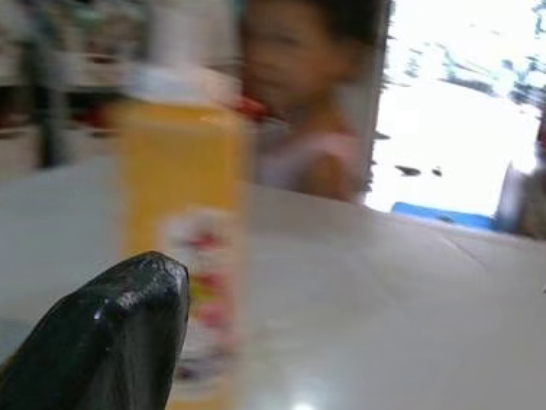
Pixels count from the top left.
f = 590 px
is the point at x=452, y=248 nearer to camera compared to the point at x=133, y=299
no

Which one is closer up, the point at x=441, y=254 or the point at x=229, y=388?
point at x=229, y=388

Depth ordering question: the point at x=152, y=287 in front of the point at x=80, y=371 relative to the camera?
no

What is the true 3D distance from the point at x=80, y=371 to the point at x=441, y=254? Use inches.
20.3

